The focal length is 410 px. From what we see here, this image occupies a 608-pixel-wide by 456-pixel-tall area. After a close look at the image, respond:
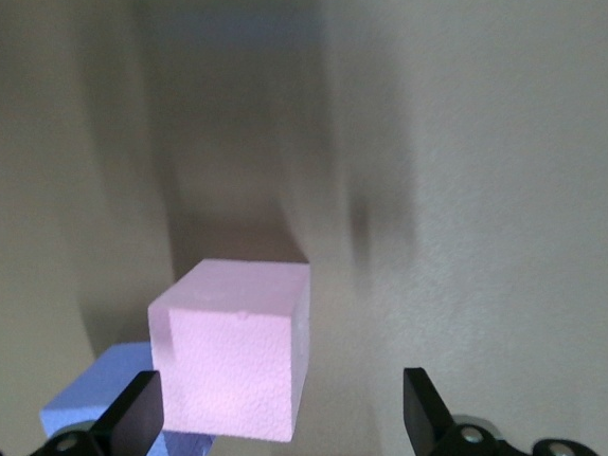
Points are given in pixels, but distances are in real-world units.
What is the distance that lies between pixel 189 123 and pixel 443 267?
0.486 feet

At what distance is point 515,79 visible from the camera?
183 millimetres

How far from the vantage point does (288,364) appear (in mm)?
161

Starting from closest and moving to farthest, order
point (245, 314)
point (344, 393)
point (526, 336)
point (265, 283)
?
point (245, 314) → point (265, 283) → point (526, 336) → point (344, 393)

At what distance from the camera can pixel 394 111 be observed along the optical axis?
19.3cm

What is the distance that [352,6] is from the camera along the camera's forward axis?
18.3cm

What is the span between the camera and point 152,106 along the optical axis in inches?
8.09

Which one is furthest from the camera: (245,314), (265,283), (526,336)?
(526,336)

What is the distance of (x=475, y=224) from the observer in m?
0.202

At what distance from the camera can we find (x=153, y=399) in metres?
0.143

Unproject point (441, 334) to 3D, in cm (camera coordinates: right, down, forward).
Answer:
(7.4, 5.7, 21.9)

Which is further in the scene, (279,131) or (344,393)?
(344,393)

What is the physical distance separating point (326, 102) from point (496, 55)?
7.9cm

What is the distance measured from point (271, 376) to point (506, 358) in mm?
134

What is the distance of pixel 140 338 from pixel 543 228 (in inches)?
8.93

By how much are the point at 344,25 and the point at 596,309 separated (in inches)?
7.44

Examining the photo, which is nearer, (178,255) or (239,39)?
(239,39)

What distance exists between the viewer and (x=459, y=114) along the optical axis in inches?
7.47

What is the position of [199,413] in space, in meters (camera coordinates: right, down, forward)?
(-0.043, 0.077, 0.171)

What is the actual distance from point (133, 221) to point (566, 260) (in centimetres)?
22.5

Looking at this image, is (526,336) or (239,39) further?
(526,336)

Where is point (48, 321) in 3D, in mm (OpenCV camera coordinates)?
(-152, 56, 245)

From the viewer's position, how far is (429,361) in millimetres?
224
